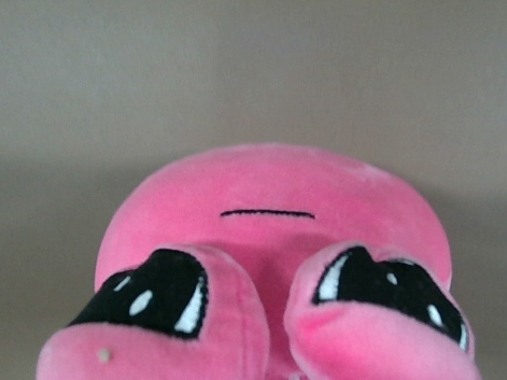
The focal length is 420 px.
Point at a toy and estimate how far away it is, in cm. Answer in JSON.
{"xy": [290, 291], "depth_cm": 15.2}
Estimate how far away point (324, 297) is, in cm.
13.6
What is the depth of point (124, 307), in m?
0.118
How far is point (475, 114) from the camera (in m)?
0.268
